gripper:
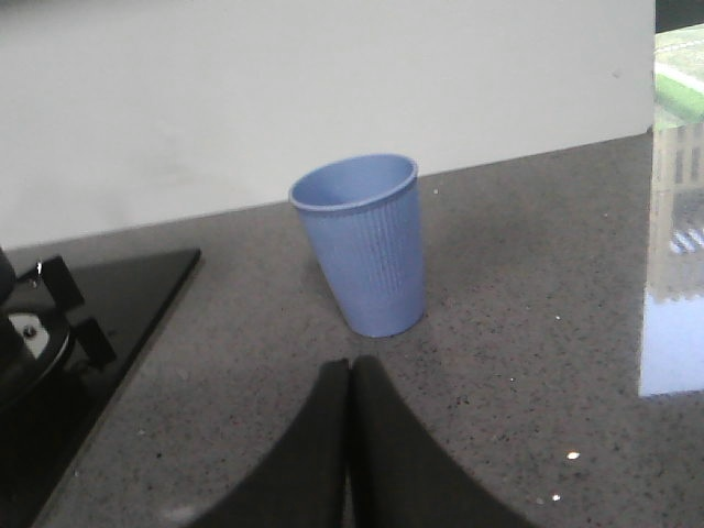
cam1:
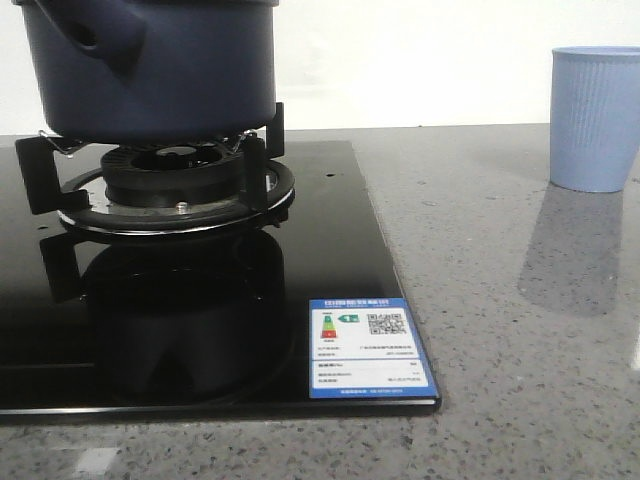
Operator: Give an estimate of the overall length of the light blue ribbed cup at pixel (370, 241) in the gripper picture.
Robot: 4.7 in
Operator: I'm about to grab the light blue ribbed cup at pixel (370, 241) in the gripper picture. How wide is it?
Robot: 2.6 in
